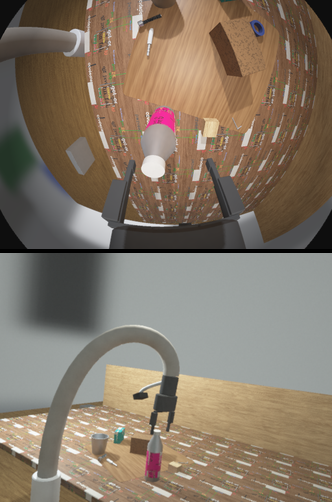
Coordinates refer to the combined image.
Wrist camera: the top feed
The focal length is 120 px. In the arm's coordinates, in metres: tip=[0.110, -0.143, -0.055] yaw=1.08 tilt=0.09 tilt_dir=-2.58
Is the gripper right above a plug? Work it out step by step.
Plug: pixel (150, 40)
Going straight down, the gripper lands at: (171, 150)
Error right in the image: about -0.053 m
Error up in the image: about 0.189 m
Image right, in the arm's axes = (cos(yaw), sin(yaw)) = (cos(1.08), sin(1.08)) = (0.471, 0.882)
Image up, in the arm's axes = (-sin(yaw), cos(yaw)) = (-0.882, 0.471)
Move = error right * image right + error up * image up = -0.053 * (0.471, 0.882) + 0.189 * (-0.882, 0.471) = (-0.192, 0.042) m
Goal = tip + move = (0.110, -0.143) + (-0.192, 0.042) = (-0.082, -0.101) m
Length of the move = sqrt((-0.192)^2 + 0.042^2) = 0.197 m
Lined up (within 0.02 m)? 0.197 >= 0.02, so no
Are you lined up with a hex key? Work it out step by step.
Hex key: pixel (235, 124)
Going straight down, the gripper lands at: (171, 150)
Error right in the image: about 0.188 m
Error up in the image: about -0.016 m, after correcting for the viewing angle (in raw pixels, the point is above the landing spot)
Image right, in the arm's axes = (cos(yaw), sin(yaw)) = (cos(1.08), sin(1.08)) = (0.471, 0.882)
Image up, in the arm's axes = (-sin(yaw), cos(yaw)) = (-0.882, 0.471)
Move = error right * image right + error up * image up = 0.188 * (0.471, 0.882) + (-0.016) * (-0.882, 0.471) = (0.103, 0.158) m
Goal = tip + move = (0.110, -0.143) + (0.103, 0.158) = (0.213, 0.015) m
Length of the move = sqrt(0.103^2 + 0.158^2) = 0.189 m
Lined up (within 0.02 m)? 0.189 >= 0.02, so no
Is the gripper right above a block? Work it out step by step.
Block: pixel (209, 127)
Going straight down, the gripper lands at: (171, 150)
Error right in the image: about 0.097 m
Error up in the image: about -0.018 m, after correcting for the viewing angle (in raw pixels, the point is above the landing spot)
Image right, in the arm's axes = (cos(yaw), sin(yaw)) = (cos(1.08), sin(1.08)) = (0.471, 0.882)
Image up, in the arm's axes = (-sin(yaw), cos(yaw)) = (-0.882, 0.471)
Move = error right * image right + error up * image up = 0.097 * (0.471, 0.882) + (-0.018) * (-0.882, 0.471) = (0.062, 0.077) m
Goal = tip + move = (0.110, -0.143) + (0.062, 0.077) = (0.172, -0.066) m
Length of the move = sqrt(0.062^2 + 0.077^2) = 0.099 m
Lined up (within 0.02 m)? 0.099 >= 0.02, so no
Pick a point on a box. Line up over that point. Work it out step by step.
Box: pixel (237, 47)
Going straight down, the gripper lands at: (171, 150)
Error right in the image: about 0.121 m
Error up in the image: about 0.173 m
Image right, in the arm's axes = (cos(yaw), sin(yaw)) = (cos(1.08), sin(1.08)) = (0.471, 0.882)
Image up, in the arm's axes = (-sin(yaw), cos(yaw)) = (-0.882, 0.471)
Move = error right * image right + error up * image up = 0.121 * (0.471, 0.882) + 0.173 * (-0.882, 0.471) = (-0.096, 0.188) m
Goal = tip + move = (0.110, -0.143) + (-0.096, 0.188) = (0.014, 0.045) m
Length of the move = sqrt((-0.096)^2 + 0.188^2) = 0.211 m
Lined up before the move (within 0.02 m)? 0.211 >= 0.02, so no
